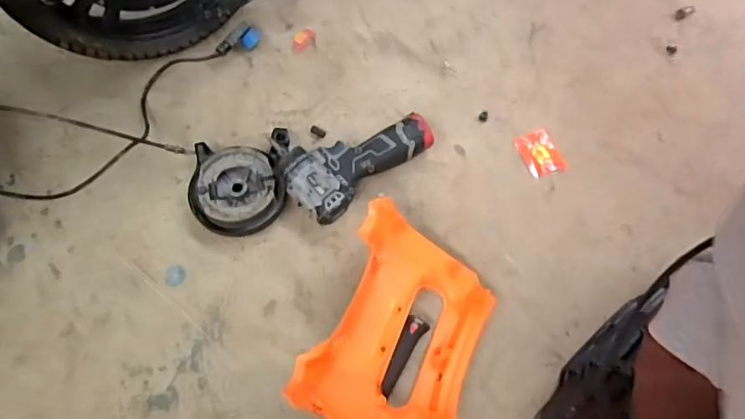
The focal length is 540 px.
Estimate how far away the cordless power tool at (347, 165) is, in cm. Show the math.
Opposite edges: (301, 203), (417, 113)
Actual size across the view ≈ 19.5 cm
Apparent size = √((417 - 301)² + (203 - 113)²) = 147 px
Distance = focal length · actual size / apparent size = 540 · 19.5 / 147 = 71.6 cm
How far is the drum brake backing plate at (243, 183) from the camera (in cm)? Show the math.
Opposite edges: (188, 191), (287, 192)
Actual size across the view ≈ 13.2 cm
Apparent size = √((287 - 188)² + (192 - 191)²) = 99 px
Distance = focal length · actual size / apparent size = 540 · 13.2 / 99 = 72.0 cm
